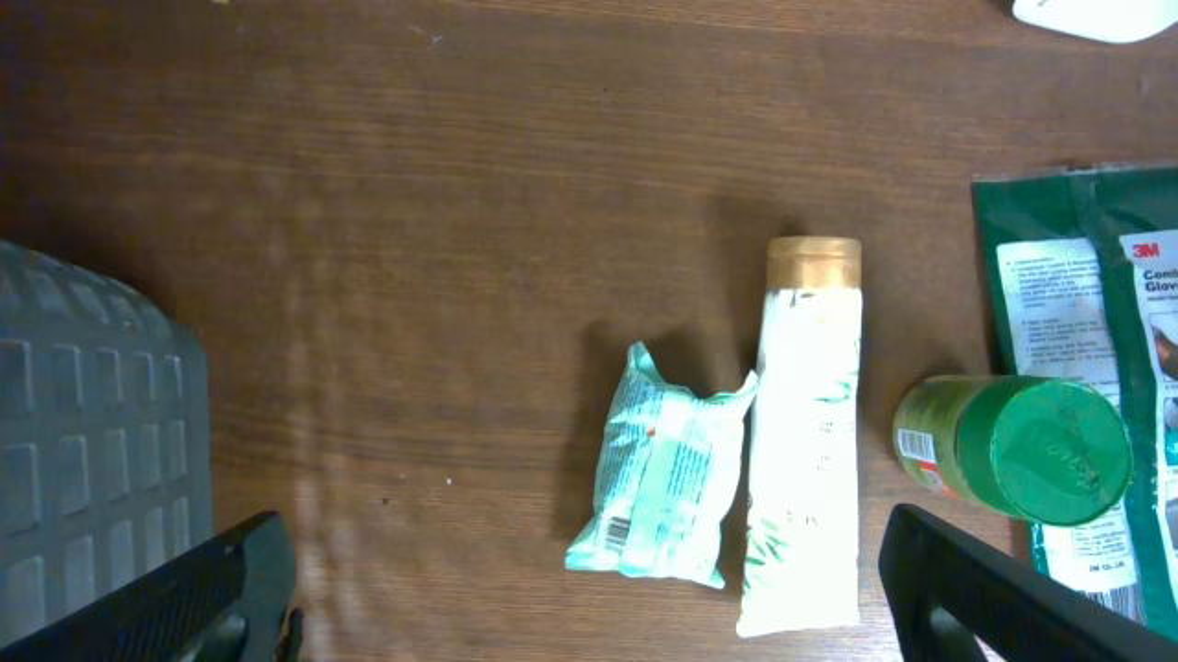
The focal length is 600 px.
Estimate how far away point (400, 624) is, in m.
0.328
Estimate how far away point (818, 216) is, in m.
0.354
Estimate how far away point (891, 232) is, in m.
0.355
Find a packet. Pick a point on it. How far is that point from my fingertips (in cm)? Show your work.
Where the fingertips would meet: at (585, 543), depth ≈ 9.5 cm
Packet: at (669, 466), depth ≈ 31.0 cm
Ahead = object depth − fingertip depth = 31.0 − 9.5 = 21.5 cm
Right of the fingertips ≈ 4.1 cm
Down from the fingertips ≈ 3.6 cm
Distance = √(ahead² + right² + down²) = √(21.5² + 4.1² + 3.6²) = 22.2 cm
